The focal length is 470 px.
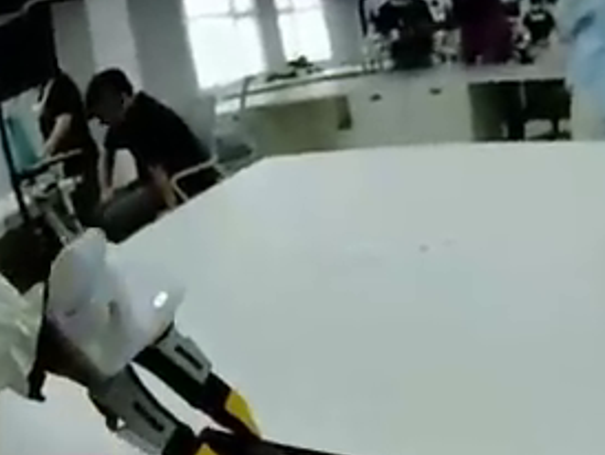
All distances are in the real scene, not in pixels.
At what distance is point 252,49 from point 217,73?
529 millimetres

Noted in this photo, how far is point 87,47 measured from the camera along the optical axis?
4163mm

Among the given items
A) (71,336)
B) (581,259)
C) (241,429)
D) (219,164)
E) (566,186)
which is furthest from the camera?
(219,164)

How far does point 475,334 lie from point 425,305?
0.267 feet

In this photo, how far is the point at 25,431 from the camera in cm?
43.9

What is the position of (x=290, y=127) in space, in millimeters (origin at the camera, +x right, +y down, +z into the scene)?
(-98, -712, 3280)

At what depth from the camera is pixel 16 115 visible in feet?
5.62

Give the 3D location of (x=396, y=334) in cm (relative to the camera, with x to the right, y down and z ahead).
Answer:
(9.5, 11.1, 46.4)

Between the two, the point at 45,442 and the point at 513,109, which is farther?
the point at 513,109

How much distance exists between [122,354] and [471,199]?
64.5 cm

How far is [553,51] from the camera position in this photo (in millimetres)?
2758

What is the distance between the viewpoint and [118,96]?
2223mm

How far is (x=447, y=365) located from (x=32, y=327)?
1.134 feet

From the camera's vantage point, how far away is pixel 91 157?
2320 millimetres

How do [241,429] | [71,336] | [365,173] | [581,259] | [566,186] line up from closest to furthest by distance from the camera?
[71,336] < [241,429] < [581,259] < [566,186] < [365,173]

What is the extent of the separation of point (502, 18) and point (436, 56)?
0.60 metres

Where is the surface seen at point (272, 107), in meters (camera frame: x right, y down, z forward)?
(-0.229, -0.852, 3.252)

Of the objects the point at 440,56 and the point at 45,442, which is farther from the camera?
the point at 440,56

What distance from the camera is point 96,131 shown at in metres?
2.35

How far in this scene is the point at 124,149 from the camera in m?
2.26

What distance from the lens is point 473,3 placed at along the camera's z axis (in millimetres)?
3102

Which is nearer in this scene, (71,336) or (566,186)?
(71,336)
